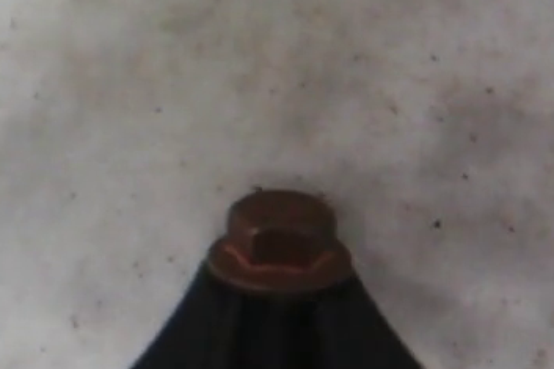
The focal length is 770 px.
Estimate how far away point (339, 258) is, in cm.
10.8
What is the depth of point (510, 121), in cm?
11.5
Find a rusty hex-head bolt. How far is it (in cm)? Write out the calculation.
Position in the image: (281, 247)
Edge pixels: (217, 241), (339, 241)
Size in the image = 339 − 217 = 122 px
Real size ≈ 1.8 cm
Depth = focal length × real size ÷ size in the image = 770 × 1.8 ÷ 122 = 11.4 cm
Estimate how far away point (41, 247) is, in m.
0.118
